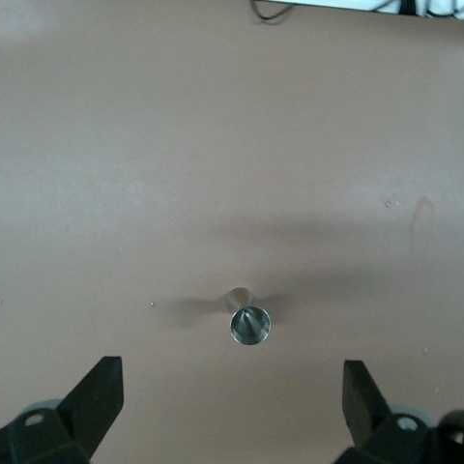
### distance left right from fingers to the small shiny steel hourglass jigger?
2 mm to the right

### How far in front of the end effector tip, along its axis, is the small shiny steel hourglass jigger?
A: 88 mm
B: 157 mm
C: 49 mm
D: 279 mm
D

